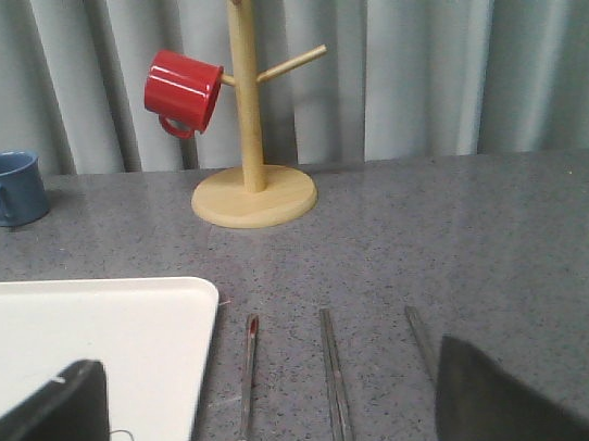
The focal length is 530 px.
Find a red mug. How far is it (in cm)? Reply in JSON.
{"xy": [183, 86], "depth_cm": 55.0}
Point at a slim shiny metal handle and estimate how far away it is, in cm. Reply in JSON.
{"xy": [252, 320], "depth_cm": 44.7}
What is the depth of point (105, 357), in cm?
41.9
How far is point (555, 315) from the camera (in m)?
0.43
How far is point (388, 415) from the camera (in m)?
0.35
